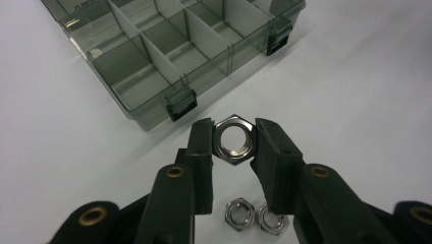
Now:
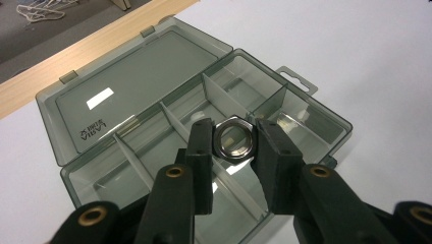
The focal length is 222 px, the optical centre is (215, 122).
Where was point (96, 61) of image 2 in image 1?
out of view
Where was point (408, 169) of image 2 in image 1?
[348, 47]
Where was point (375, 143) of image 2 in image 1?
[327, 30]
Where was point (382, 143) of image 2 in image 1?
[332, 30]
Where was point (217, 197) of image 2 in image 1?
[194, 61]
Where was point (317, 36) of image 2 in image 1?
out of view
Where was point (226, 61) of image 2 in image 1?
out of view
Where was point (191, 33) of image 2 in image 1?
out of view
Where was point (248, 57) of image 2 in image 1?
out of view
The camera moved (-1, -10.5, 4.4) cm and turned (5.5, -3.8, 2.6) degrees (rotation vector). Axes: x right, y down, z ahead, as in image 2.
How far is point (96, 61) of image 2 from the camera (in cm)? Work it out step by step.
In image 1: out of view, so can't triangulate
Estimated depth ≈ 27.6 cm
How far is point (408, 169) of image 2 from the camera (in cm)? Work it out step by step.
In image 1: (348, 47)
Lens distortion: small
With the camera's turn undone = (348, 47) rotated by (-5.5, 3.8, -2.6) degrees = (361, 61)
Parallax in y = 61 - 169 = -108 px
Pixels from centre = 61 - 122 = -61 px
Depth = (focal length × move down - pixels from centre × move ahead) / parallax = (222 × (-10.5) - (-61) × 4.4) / (-108) = (-2331 - (-268.4)) / (-108) = -2062.6 / (-108) = 19.1 cm
